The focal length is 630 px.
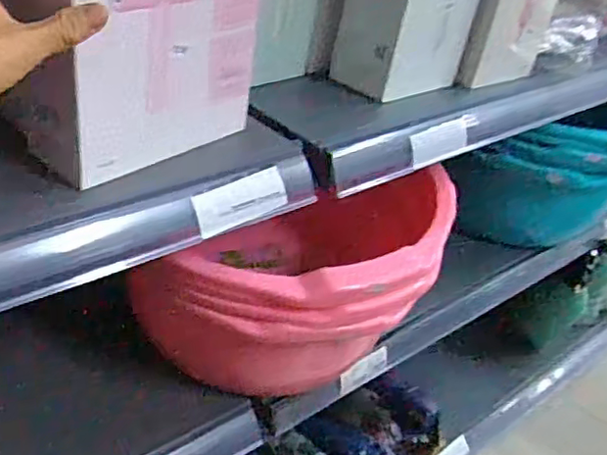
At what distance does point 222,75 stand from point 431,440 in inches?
29.93

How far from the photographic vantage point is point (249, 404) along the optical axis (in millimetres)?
775

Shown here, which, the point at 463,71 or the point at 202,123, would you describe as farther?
the point at 463,71

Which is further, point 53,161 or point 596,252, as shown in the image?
point 596,252

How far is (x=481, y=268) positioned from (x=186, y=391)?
61.4 cm

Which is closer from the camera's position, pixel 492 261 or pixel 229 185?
pixel 229 185

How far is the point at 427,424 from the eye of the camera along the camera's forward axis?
1.057 m

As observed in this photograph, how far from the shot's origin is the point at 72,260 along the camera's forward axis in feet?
1.467

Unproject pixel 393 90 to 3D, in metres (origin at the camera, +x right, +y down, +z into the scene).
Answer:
(0.092, -0.145, 0.682)

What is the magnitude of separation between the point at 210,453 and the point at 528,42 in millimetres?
613

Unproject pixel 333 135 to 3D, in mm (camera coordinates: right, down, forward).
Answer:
(32, -104, 720)

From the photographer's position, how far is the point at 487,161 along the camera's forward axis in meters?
1.109

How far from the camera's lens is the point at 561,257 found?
4.094 ft

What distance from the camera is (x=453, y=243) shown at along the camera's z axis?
1189mm

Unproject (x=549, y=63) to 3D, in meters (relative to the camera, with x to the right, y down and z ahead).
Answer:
(0.297, -0.203, 0.824)

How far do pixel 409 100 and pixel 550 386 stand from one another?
101.4cm

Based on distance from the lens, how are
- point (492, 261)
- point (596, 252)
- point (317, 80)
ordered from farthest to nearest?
point (596, 252), point (492, 261), point (317, 80)

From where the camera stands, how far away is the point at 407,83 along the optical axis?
0.688 m

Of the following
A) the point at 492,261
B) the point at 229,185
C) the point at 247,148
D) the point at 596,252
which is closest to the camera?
the point at 229,185

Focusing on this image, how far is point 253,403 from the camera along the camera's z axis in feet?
2.546

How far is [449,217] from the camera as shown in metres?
0.744

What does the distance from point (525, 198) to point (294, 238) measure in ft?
1.484

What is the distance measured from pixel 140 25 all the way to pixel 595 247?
1.127 m
